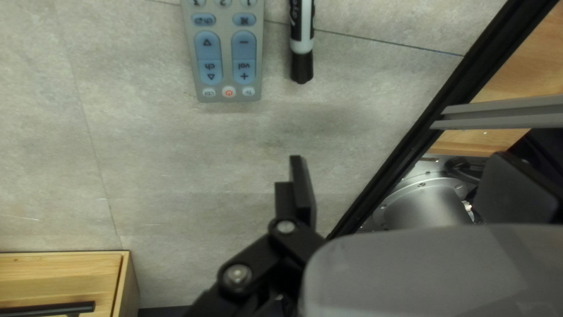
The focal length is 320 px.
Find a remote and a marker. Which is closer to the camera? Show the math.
Remote: at (223, 22), depth ≈ 18.6 cm
Marker: at (300, 38), depth ≈ 20.6 cm
Compare the depths: 18.6 < 20.6
Answer: remote
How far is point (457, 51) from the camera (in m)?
0.249
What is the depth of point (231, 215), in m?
0.401
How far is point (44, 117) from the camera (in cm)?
25.0
